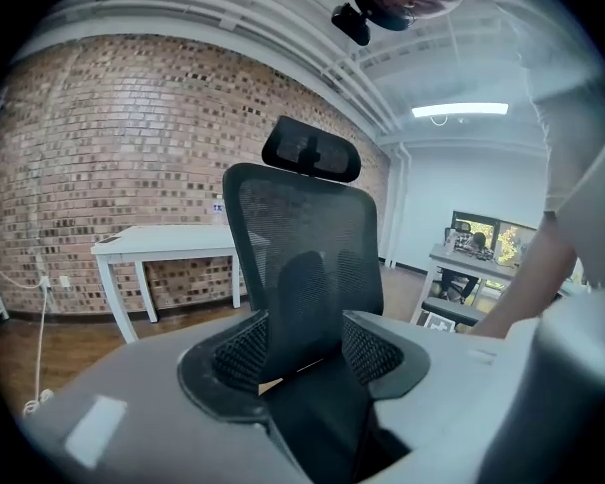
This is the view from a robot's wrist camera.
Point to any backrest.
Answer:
(303,240)
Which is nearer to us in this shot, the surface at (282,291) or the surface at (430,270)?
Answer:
The surface at (282,291).
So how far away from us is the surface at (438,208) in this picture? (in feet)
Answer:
7.1 ft.
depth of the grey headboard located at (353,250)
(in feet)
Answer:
Grey headboard not found.
